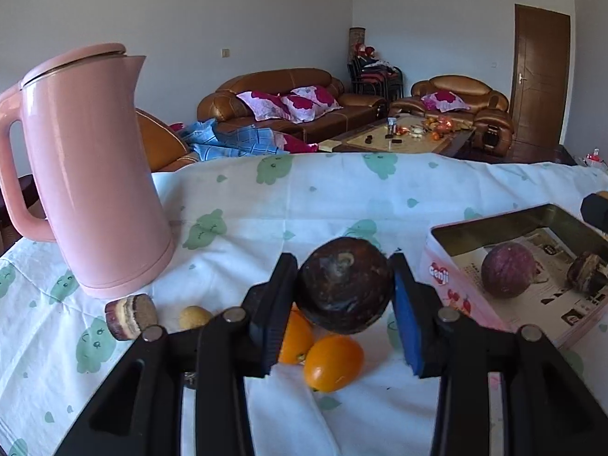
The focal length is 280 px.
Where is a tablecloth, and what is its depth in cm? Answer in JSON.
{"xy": [396, 193], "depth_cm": 33.6}
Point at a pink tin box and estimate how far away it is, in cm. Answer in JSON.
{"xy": [533, 276], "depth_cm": 19.1}
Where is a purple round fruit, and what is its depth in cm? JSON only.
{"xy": [509, 270], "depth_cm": 19.5}
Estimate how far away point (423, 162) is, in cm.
35.0
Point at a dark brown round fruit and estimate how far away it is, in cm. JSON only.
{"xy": [345, 285], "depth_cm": 10.0}
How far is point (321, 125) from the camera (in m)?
2.501
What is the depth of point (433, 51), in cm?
376.1
